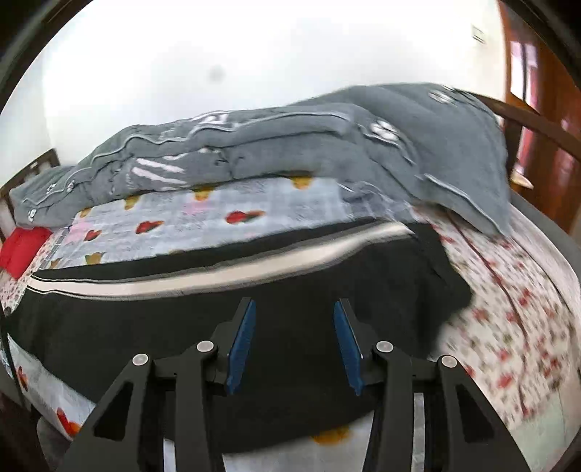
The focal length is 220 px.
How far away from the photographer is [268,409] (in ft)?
0.540

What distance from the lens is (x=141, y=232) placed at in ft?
1.413

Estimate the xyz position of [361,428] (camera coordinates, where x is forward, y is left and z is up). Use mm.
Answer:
(148, -61, -166)

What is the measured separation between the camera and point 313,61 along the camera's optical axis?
21.25 inches

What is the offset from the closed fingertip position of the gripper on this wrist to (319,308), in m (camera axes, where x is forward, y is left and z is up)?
(0.115, -0.026, -0.032)

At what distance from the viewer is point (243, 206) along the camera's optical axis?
472mm

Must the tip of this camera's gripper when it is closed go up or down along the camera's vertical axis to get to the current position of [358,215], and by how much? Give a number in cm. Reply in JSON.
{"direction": "up", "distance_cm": 9.8}

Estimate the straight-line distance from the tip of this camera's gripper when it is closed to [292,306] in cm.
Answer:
12.6

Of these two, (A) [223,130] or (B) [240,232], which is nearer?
(B) [240,232]

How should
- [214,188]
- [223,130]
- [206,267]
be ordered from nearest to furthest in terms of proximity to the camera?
[206,267]
[223,130]
[214,188]

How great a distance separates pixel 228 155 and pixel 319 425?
507mm

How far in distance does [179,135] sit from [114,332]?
0.497 metres

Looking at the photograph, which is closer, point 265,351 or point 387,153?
point 265,351

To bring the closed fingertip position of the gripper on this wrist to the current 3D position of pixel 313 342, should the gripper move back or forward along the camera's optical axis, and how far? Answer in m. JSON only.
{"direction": "forward", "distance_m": 0.086}

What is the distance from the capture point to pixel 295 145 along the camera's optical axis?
0.447 meters

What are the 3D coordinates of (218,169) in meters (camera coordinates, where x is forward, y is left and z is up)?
(0.469, 0.174, 0.178)

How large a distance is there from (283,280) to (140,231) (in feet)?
1.272

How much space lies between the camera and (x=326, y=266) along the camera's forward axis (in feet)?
0.918

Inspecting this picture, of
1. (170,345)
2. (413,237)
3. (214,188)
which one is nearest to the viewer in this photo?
(170,345)

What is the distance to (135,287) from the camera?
28.0cm

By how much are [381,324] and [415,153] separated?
0.401 meters

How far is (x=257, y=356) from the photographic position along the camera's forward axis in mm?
207

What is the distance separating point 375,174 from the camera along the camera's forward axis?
45.2 cm

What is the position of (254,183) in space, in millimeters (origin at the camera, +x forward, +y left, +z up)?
(518, 97, 154)

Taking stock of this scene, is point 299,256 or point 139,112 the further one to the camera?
point 139,112

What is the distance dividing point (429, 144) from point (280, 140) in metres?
0.325

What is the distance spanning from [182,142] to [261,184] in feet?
0.777
